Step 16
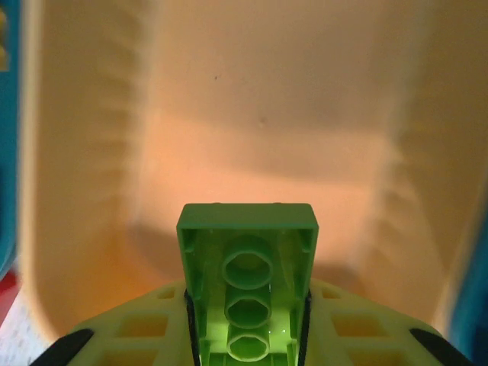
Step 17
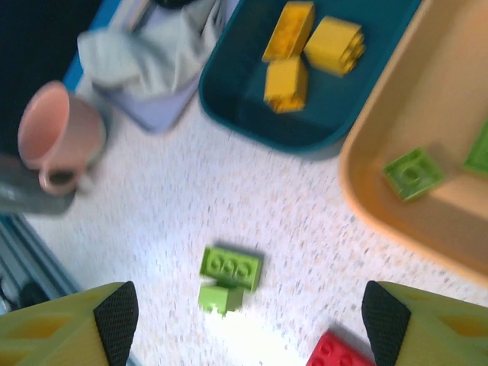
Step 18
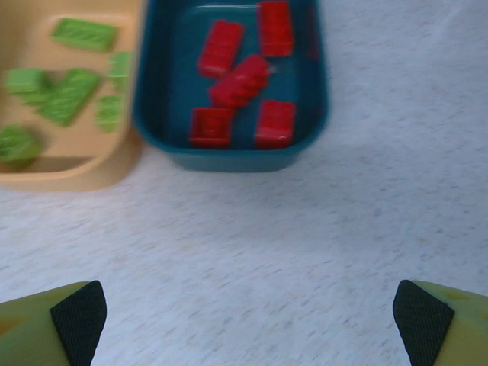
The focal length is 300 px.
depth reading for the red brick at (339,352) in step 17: 23.2 cm
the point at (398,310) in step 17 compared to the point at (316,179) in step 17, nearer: the point at (398,310) in step 17
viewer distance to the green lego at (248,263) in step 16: 7.6 cm
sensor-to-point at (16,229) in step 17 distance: 52.4 cm
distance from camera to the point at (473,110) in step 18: 32.4 cm
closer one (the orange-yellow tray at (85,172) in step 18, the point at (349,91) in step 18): the orange-yellow tray at (85,172) in step 18
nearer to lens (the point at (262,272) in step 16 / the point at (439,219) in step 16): the point at (262,272) in step 16
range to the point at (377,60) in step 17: 28.3 cm
